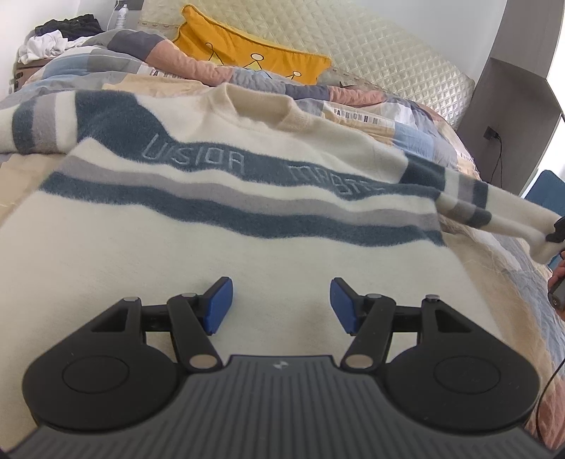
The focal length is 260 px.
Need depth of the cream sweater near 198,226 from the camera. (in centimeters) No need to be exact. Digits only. 20
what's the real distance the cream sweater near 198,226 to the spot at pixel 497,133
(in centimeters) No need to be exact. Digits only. 210
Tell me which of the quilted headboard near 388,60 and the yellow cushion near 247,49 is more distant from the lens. quilted headboard
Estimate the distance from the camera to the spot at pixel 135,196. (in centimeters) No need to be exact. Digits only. 20
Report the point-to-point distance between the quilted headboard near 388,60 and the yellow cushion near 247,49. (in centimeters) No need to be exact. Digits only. 72
